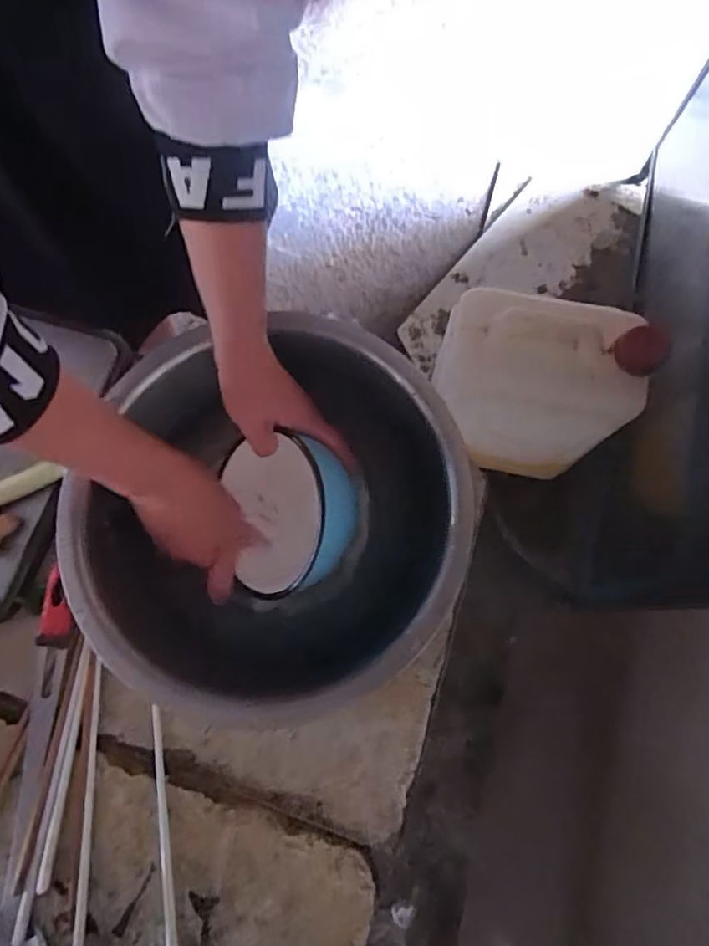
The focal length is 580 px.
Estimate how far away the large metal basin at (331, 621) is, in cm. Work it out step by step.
Endpoints: (57, 513), (479, 513)
True size ≈ 35.7 cm
Size in pixels = 479 - 57 = 422 px
Distance from the camera = focal length · true size / size in pixels = 580 · 35.7 / 422 = 49.1 cm
